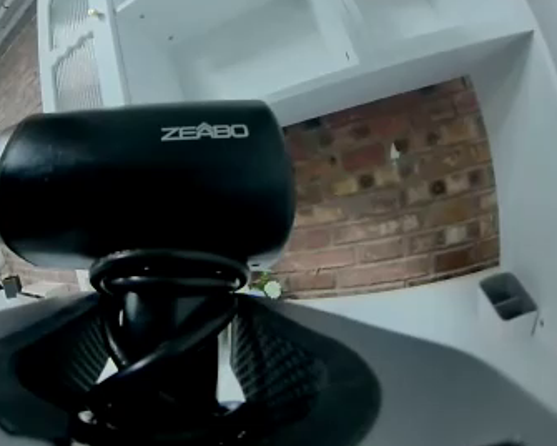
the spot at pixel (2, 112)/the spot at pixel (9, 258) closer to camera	the spot at pixel (2, 112)
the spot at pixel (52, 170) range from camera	61 mm
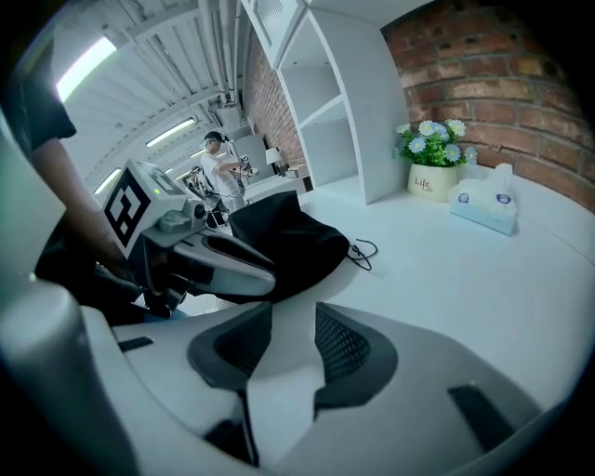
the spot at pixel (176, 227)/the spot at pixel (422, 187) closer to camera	the spot at pixel (176, 227)
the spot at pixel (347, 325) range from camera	65 mm
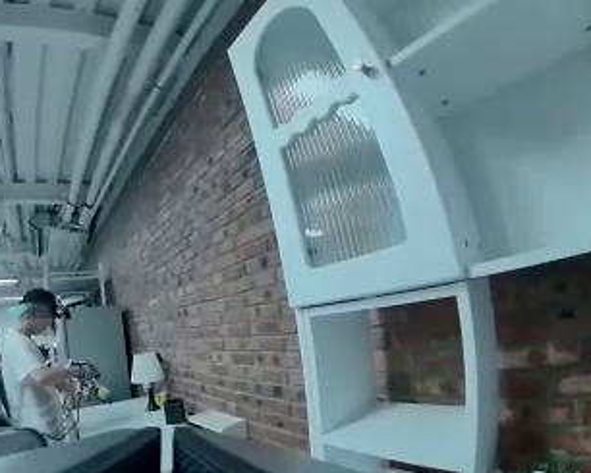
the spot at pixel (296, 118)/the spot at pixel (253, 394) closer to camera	the spot at pixel (296, 118)
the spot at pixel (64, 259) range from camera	3156 mm
